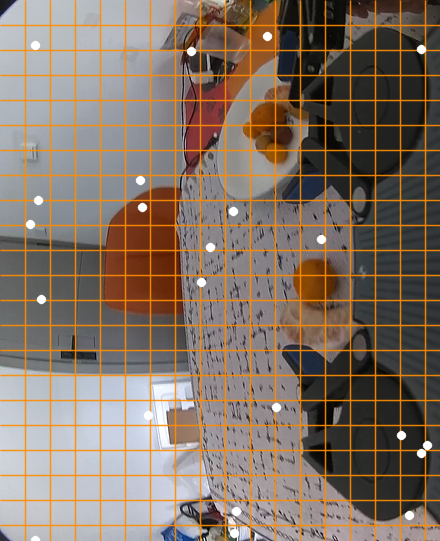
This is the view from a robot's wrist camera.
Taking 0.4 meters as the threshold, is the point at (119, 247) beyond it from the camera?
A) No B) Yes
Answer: B)
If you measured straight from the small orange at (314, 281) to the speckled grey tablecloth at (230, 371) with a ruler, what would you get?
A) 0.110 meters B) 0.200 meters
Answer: B)
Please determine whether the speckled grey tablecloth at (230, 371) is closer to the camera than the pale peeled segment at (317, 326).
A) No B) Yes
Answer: A)
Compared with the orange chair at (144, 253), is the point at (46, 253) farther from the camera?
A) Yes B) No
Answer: A)
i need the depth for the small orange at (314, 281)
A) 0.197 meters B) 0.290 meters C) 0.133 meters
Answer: A)
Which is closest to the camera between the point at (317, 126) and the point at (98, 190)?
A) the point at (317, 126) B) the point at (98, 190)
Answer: A)
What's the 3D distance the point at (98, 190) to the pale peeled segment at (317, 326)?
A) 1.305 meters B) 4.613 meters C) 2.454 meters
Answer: A)
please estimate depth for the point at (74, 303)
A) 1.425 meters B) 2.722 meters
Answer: A)
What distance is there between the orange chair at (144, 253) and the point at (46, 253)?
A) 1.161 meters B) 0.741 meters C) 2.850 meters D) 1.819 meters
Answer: A)
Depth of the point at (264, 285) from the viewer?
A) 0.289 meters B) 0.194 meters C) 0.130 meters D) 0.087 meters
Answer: A)
